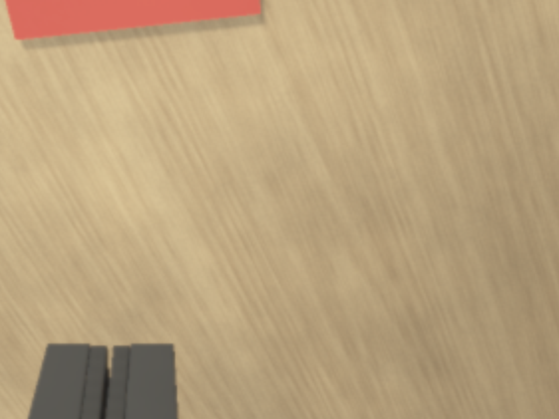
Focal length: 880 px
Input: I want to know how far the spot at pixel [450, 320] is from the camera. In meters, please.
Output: 0.273
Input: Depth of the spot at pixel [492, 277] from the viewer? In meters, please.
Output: 0.264
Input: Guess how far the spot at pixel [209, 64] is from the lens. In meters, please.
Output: 0.218
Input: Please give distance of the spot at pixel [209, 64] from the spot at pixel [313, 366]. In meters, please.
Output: 0.108
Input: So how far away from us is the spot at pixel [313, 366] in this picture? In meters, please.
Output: 0.281
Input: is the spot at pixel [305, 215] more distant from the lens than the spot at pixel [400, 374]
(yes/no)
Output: no
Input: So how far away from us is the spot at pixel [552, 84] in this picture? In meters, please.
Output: 0.228
